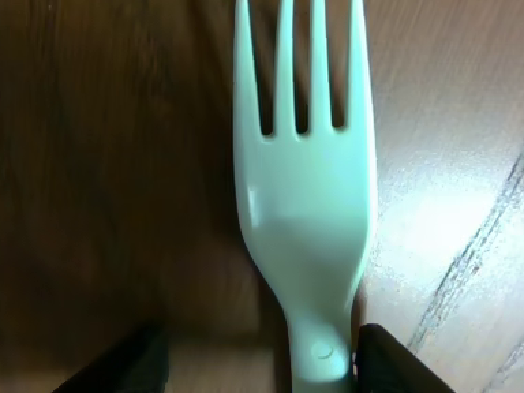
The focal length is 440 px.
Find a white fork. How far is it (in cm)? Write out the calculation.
Pixel: (303, 197)
Edges: (239, 216), (375, 211)
Apparent span = sqrt((375 - 239)^2 + (216 - 211)^2) = 136 px
Physical span ≈ 2.5 cm
Distance from the camera = focal length * physical span / apparent span = 440 * 2.5 / 136 = 8.1 cm
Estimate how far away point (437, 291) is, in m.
0.10
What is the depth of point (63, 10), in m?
0.07
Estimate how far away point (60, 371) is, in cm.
9.7
